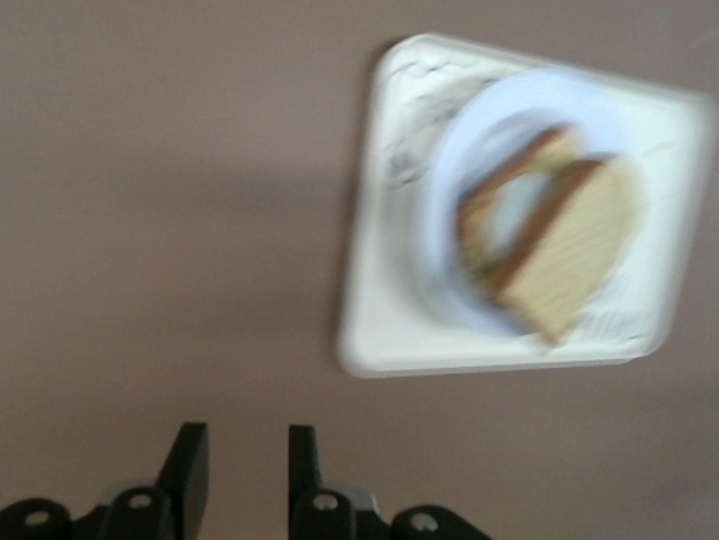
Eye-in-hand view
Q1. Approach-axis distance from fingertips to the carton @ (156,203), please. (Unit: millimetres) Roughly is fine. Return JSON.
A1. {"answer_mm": null}

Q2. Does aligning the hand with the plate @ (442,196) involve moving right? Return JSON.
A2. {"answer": true}

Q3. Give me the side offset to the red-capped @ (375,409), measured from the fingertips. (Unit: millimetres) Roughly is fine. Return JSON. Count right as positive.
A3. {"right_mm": null}

